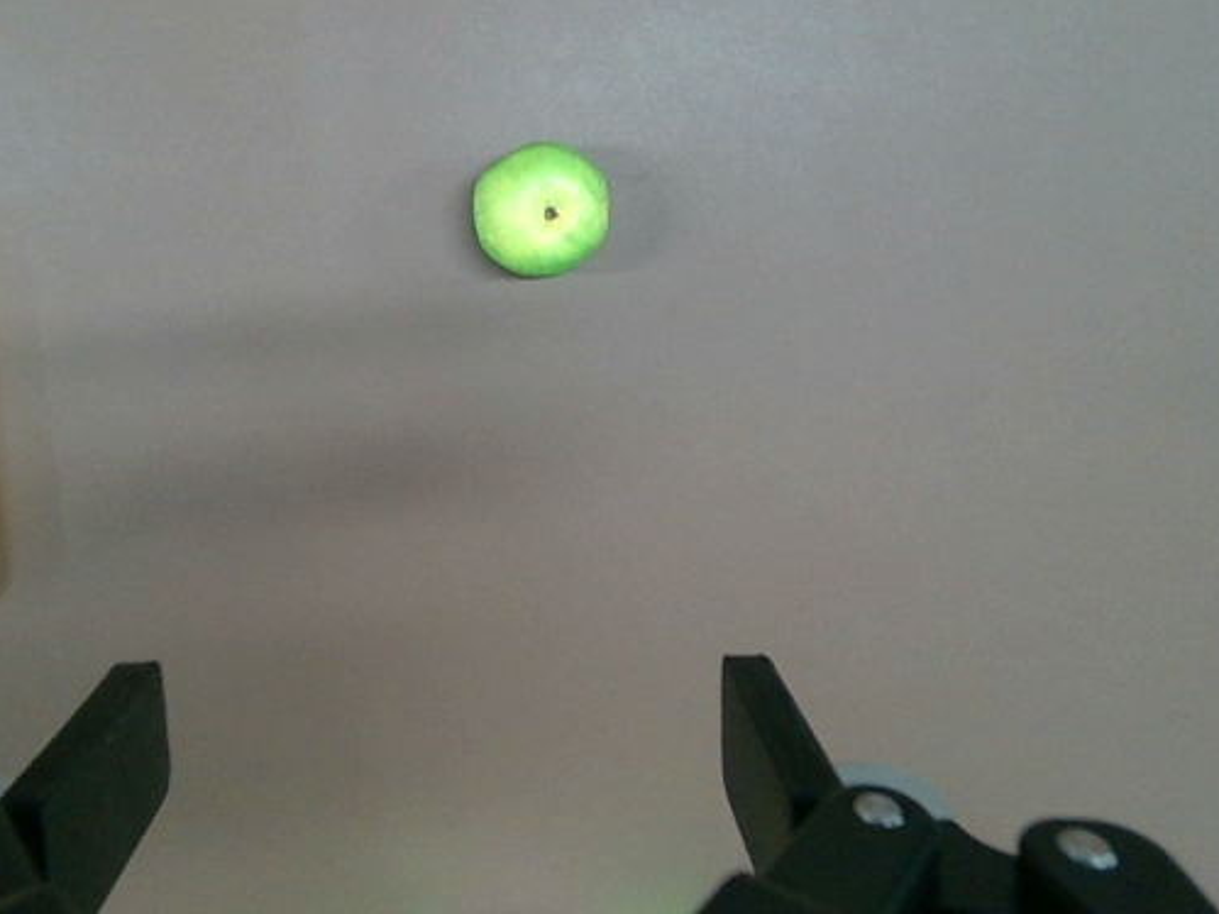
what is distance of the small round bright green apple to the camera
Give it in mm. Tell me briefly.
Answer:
It's 517 millimetres away.
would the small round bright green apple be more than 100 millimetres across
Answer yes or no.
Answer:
No
